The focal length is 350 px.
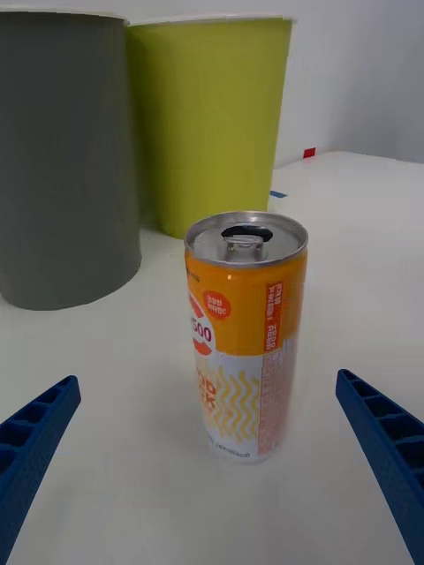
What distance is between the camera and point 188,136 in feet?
1.20

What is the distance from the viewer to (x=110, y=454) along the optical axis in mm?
206

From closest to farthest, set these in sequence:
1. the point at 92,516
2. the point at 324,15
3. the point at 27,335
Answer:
the point at 92,516
the point at 27,335
the point at 324,15

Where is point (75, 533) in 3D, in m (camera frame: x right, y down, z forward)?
(-0.067, 0.124, 0.171)

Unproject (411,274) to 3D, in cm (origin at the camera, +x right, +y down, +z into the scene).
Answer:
(20.6, -1.1, 35.5)

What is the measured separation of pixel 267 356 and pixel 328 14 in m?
0.74

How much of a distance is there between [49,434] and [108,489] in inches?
3.63

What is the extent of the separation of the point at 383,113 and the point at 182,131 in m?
0.72

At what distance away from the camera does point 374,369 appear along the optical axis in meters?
0.25

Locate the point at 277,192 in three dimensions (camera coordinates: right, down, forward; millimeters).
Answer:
(114, -155, 588)

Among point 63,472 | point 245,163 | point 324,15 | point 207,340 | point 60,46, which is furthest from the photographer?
point 324,15

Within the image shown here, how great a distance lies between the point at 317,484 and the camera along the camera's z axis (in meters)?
0.18

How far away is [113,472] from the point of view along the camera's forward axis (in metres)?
0.20

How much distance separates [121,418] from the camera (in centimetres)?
22.7

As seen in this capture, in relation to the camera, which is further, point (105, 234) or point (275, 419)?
point (105, 234)

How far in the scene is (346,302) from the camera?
321mm

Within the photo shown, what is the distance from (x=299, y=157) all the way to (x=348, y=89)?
0.18 meters

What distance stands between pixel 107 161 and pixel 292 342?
0.23m

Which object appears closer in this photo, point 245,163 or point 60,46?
point 60,46

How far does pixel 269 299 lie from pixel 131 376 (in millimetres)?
159

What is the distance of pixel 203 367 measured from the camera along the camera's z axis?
169mm

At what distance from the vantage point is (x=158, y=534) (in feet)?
0.55

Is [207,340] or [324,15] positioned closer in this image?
[207,340]
